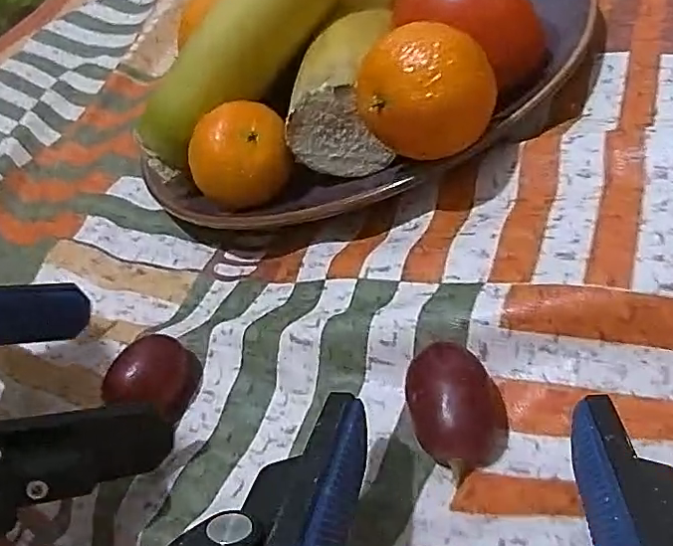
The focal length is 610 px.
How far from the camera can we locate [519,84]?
17.9 cm

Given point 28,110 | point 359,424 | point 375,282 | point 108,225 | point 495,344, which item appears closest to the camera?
point 359,424

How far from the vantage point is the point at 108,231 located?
0.781ft

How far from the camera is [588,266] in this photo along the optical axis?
0.445 feet

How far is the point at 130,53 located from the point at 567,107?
0.252m

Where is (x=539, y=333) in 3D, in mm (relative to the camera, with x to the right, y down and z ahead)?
(46, 14, 135)

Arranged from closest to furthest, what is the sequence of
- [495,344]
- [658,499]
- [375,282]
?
[658,499]
[495,344]
[375,282]

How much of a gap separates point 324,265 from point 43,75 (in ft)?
1.091

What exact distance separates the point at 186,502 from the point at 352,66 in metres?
0.132

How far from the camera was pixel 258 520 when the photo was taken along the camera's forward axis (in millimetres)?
84

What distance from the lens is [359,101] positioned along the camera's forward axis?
0.525ft

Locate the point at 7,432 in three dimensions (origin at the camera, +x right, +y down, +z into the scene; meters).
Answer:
(-0.072, 0.033, 0.115)

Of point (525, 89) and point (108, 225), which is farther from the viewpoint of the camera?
point (108, 225)

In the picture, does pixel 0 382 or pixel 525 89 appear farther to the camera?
pixel 0 382

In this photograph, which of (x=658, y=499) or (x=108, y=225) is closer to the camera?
(x=658, y=499)

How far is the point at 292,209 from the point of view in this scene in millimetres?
182

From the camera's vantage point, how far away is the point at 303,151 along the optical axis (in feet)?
0.629

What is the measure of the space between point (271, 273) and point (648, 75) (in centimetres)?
13.9

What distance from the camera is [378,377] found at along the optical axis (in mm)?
149

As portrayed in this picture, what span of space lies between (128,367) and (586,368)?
0.117m

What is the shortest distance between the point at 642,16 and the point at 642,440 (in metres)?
0.162

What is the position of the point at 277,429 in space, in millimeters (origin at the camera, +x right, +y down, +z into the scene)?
(-16, 39, 152)

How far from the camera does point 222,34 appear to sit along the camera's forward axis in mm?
197
